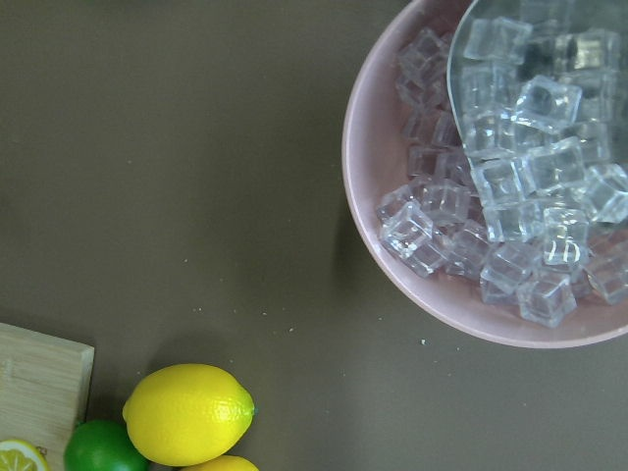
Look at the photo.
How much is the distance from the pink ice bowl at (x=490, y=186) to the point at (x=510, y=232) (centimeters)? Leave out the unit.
2.7
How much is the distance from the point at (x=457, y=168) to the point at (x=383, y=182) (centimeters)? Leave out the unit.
4.8
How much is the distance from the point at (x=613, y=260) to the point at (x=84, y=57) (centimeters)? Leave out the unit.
39.7
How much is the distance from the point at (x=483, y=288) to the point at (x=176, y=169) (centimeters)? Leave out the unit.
24.1
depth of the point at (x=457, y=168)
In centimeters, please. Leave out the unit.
27.6
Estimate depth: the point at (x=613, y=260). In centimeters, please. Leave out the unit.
25.1
